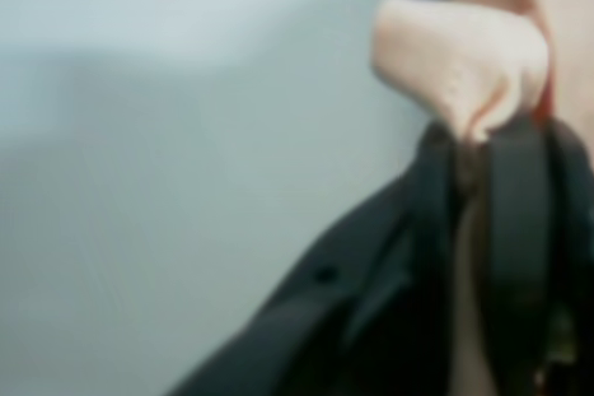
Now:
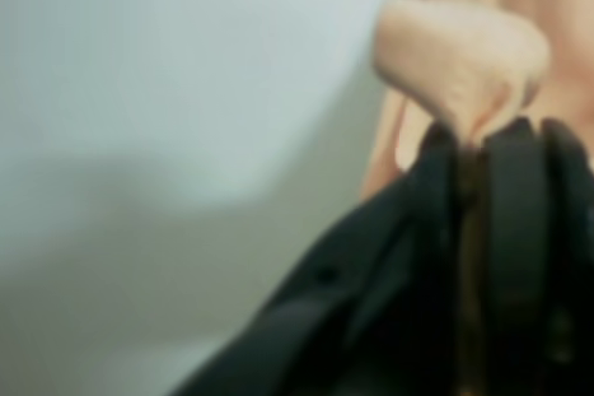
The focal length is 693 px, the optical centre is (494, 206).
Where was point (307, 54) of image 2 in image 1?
out of view
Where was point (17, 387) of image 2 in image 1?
out of view
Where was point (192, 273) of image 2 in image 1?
[40, 193]
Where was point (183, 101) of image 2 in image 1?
out of view
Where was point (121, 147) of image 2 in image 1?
out of view
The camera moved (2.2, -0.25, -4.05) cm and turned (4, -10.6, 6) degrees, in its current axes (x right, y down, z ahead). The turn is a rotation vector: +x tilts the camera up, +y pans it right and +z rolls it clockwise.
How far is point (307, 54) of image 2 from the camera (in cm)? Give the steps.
In image 1: out of view, so can't triangulate
Depth by eye ≈ 24.8 cm
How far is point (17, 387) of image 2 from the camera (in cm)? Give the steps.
In image 1: out of view, so can't triangulate
Depth by eye ≈ 29.5 cm
